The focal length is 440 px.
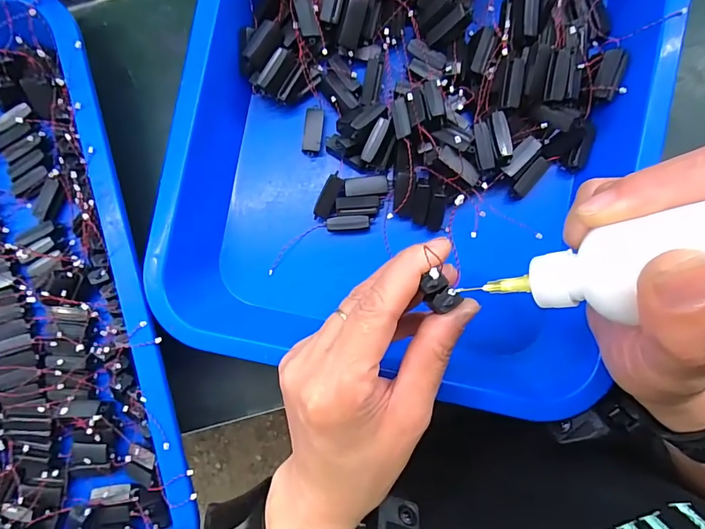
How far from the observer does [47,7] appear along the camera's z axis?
25.9 cm

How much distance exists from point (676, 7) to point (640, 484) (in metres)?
0.259

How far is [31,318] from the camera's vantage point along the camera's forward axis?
289 millimetres

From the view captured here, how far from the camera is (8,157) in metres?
0.293

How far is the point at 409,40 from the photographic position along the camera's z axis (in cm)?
27.9

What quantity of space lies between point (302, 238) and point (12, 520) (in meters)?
0.258

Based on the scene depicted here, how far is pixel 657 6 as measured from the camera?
0.246 meters

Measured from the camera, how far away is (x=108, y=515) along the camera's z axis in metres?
0.286

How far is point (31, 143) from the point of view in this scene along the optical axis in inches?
11.37

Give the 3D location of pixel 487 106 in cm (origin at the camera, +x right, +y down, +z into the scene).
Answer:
(8.1, -9.6, 26.7)

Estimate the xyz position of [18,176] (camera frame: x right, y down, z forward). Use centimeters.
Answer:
(-22.0, -5.8, 29.1)

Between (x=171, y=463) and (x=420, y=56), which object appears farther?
(x=420, y=56)

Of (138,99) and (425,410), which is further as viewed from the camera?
(138,99)

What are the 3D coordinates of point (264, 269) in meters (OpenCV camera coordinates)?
(-0.058, 0.003, 0.291)

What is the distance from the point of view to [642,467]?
26.1 cm

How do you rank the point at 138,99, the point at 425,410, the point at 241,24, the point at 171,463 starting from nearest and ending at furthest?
the point at 425,410
the point at 171,463
the point at 241,24
the point at 138,99

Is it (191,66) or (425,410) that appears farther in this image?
(191,66)

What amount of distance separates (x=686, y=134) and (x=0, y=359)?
472 mm

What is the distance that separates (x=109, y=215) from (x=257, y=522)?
192 mm

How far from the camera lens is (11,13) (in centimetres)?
26.2

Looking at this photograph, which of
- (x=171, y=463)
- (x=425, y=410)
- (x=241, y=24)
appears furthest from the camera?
(x=241, y=24)

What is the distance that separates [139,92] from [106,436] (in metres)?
0.228
